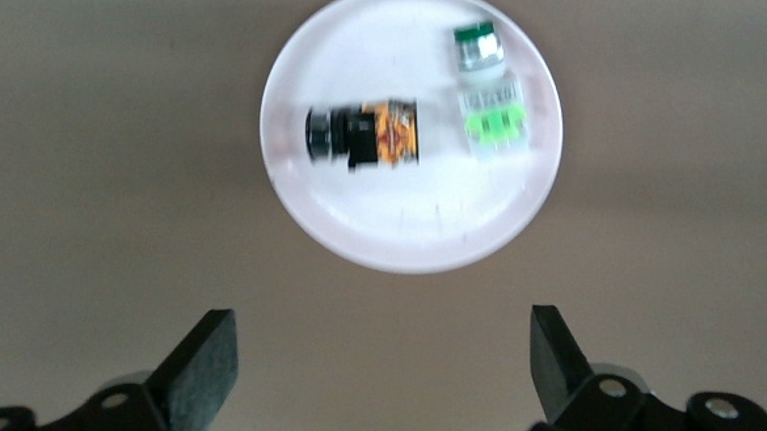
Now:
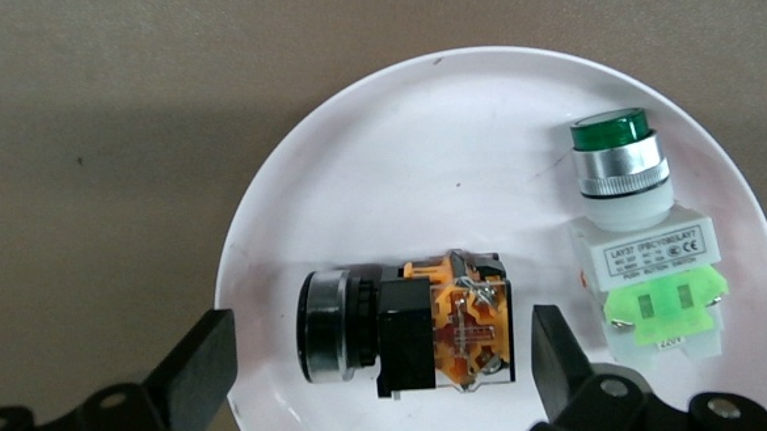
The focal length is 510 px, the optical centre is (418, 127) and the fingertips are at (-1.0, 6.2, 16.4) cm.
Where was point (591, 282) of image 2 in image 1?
[460, 114]
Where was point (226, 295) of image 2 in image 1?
[265, 122]
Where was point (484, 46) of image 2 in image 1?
out of view
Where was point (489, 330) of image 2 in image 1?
[405, 138]
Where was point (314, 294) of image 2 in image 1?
[313, 120]
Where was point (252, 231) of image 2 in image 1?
[278, 86]
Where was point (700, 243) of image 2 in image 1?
[513, 93]
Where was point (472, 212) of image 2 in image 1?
[402, 76]
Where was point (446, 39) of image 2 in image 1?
out of view
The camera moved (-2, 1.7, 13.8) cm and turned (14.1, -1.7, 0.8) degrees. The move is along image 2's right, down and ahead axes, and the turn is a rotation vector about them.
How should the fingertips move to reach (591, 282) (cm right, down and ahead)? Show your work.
Match in image 1: (460, 114)
Lens distortion: small
Without the rotation = (460, 114) rotated by (-14.1, 1.7, -0.8) degrees = (477, 241)
Parallax in x = 477 − 591 = -114 px
Pixels from centre = 477 − 418 = 59 px
Depth = (focal length × move right − pixels from centre × move ahead) / parallax = (510 × (-2) − 59 × 13.8) / (-114) = (-1020 − 814.2) / (-114) = -1834.2 / (-114) = 16.1 cm
Right of the camera = (x − centre x) × depth / focal length = (591 − 418) × 16.1 / 510 = 5.5 cm
Down from the camera = (y − centre y) × depth / focal length = (282 − 127) × 16.1 / 510 = 4.9 cm
Offset = (right, down, depth) − fingertips = (5.5, 4.9, 16.1) − (-1.0, 6.2, 16.4) = (6.5, -1.3, -0.3) cm
Would the fingertips close on that exact spot? no
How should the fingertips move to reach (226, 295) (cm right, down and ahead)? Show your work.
Match in image 1: (265, 122)
Lens distortion: small
Without the rotation = (265, 122) rotated by (-14.1, 1.7, -0.8) degrees = (278, 251)
Parallax in x = 278 − 226 = 52 px
Pixels from centre = 278 − 418 = -140 px
Depth = (focal length × move right − pixels from centre × move ahead) / parallax = (510 × (-2) − (-140) × 13.8) / 52 = (-1020 − (-1932)) / 52 = 912 / 52 = 17.5 cm
Right of the camera = (x − centre x) × depth / focal length = (226 − 418) × 17.5 / 510 = -6.6 cm
Down from the camera = (y − centre y) × depth / focal length = (295 − 127) × 17.5 / 510 = 5.8 cm
Offset = (right, down, depth) − fingertips = (-6.6, 5.8, 17.5) − (-1.0, 6.2, 16.4) = (-5.6, -0.4, 1.1) cm
Would the fingertips close on that exact spot? no
